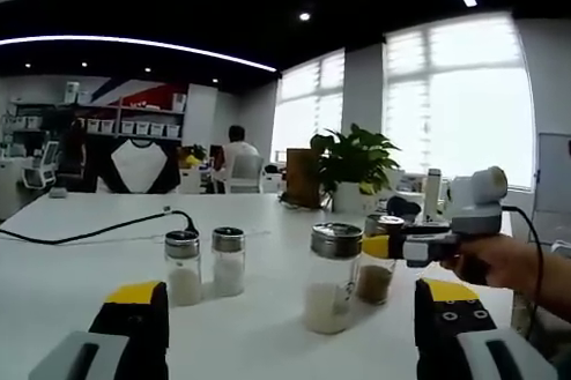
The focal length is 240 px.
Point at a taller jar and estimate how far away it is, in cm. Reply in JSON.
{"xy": [335, 240], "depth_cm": 22.3}
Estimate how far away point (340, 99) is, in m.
3.195
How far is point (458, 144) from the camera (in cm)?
190.8
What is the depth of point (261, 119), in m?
4.742
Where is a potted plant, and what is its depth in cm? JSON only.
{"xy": [356, 159], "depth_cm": 90.5}
